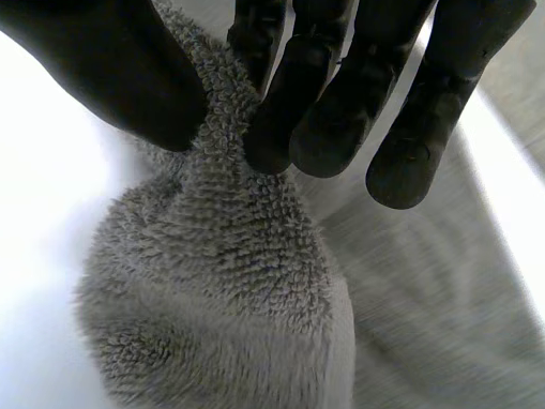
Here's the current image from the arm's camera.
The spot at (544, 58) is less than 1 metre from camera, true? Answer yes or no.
Yes.
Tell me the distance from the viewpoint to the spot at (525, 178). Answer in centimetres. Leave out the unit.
48.9
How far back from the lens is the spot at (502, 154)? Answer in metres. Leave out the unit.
0.485
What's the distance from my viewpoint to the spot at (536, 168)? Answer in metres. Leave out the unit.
0.525
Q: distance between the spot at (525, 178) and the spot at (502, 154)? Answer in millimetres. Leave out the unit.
39
